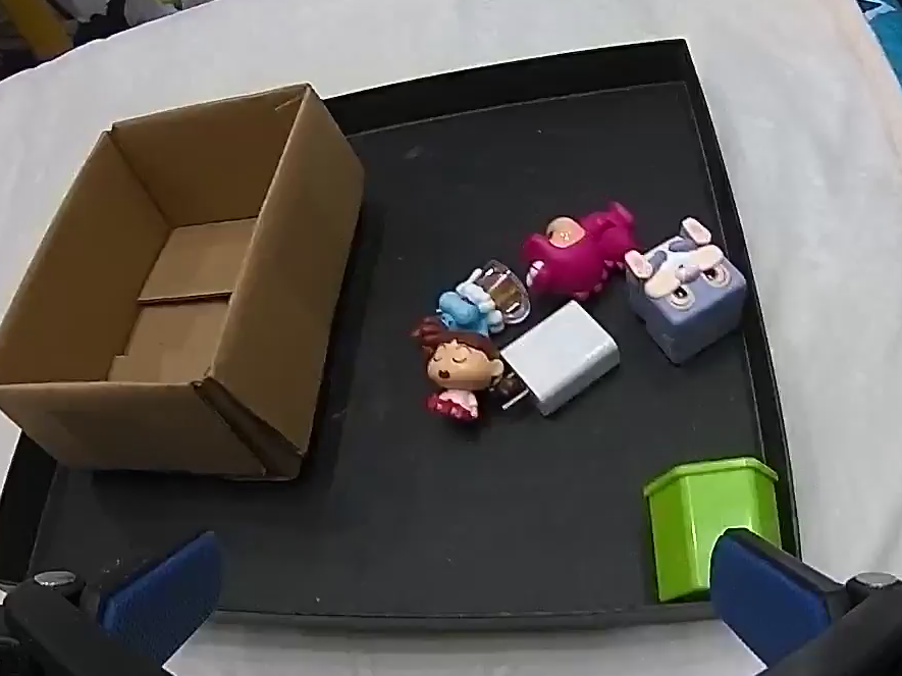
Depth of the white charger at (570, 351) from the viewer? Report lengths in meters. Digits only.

0.36

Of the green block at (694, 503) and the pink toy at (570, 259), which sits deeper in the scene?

pink toy

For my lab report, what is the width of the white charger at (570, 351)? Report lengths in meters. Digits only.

0.05

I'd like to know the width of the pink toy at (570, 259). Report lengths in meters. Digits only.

0.04

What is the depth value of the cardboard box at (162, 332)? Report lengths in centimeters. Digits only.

45

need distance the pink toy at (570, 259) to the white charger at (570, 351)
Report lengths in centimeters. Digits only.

5

